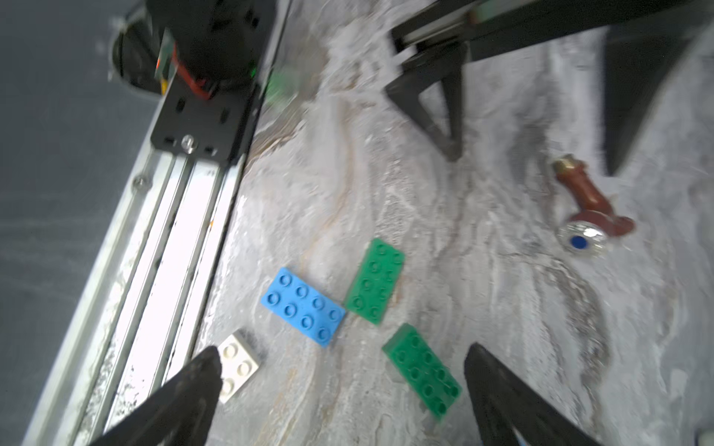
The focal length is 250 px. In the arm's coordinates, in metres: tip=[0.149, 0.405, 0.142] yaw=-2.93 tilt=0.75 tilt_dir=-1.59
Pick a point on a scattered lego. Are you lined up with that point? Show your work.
Scattered lego: pixel (303, 306)
Where the gripper would land if it went straight down: (317, 321)
Gap right in the picture ≈ -0.013 m
Gap up in the picture ≈ 0.012 m
Picture right, in the arm's axes = (cos(yaw), sin(yaw)) = (cos(-2.93), sin(-2.93)) = (-0.978, -0.210)
Picture up, in the arm's axes = (-sin(yaw), cos(yaw)) = (0.210, -0.978)
Move = gap right × picture right + gap up × picture up = -0.013 × (-0.978, -0.210) + 0.012 × (0.210, -0.978) = (0.015, -0.009) m
Target = tip + move = (0.149, 0.405) + (0.015, -0.009) = (0.164, 0.396) m
Distance to move = √(0.015² + (-0.009)²) = 0.017 m
Lined up (within 0.02 m)? 0.017 < 0.02, so yes
